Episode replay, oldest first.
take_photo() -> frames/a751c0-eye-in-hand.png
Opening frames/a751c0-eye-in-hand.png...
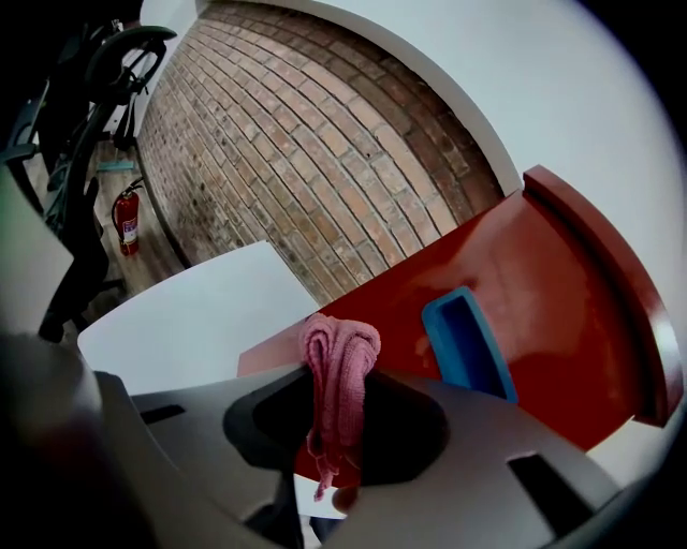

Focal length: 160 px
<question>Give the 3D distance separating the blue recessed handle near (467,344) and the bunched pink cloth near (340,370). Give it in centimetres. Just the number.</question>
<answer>7.3</answer>
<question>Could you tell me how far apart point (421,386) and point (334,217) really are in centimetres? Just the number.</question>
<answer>47.3</answer>
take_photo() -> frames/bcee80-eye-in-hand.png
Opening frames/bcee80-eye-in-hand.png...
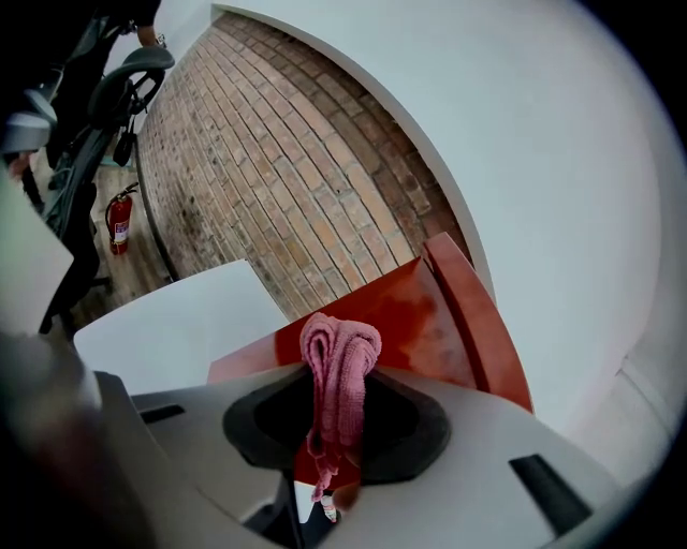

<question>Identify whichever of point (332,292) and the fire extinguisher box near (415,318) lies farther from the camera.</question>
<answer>point (332,292)</answer>
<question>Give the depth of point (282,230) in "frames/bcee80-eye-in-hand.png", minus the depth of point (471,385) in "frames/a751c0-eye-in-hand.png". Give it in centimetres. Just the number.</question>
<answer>46.3</answer>
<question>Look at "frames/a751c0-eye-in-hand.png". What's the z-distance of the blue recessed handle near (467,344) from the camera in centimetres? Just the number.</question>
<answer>7.4</answer>
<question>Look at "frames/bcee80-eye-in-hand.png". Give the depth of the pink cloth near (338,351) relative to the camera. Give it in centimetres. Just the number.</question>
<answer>8.4</answer>
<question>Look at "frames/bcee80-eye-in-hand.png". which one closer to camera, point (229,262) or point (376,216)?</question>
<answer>point (376,216)</answer>
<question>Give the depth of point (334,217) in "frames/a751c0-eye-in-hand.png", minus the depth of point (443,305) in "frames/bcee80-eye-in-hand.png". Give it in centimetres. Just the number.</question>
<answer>36.3</answer>
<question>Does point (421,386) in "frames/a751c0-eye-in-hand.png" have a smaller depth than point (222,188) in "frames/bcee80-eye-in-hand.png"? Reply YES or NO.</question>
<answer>YES</answer>
